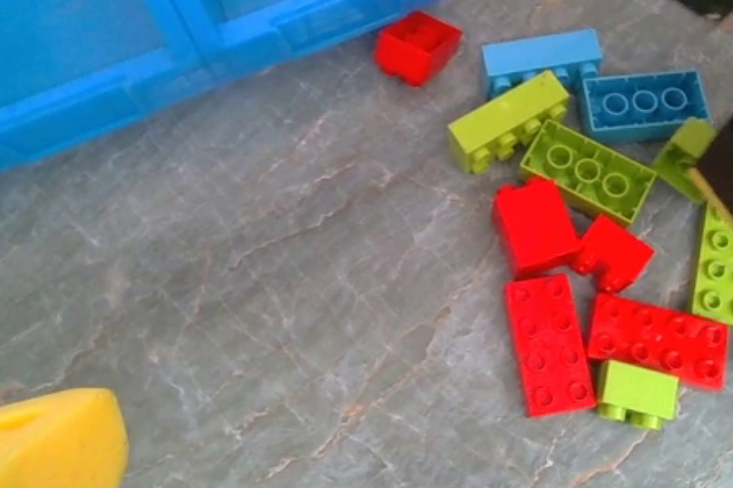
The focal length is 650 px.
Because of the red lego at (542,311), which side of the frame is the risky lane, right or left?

right

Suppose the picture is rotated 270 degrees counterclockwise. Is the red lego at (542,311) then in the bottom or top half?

bottom

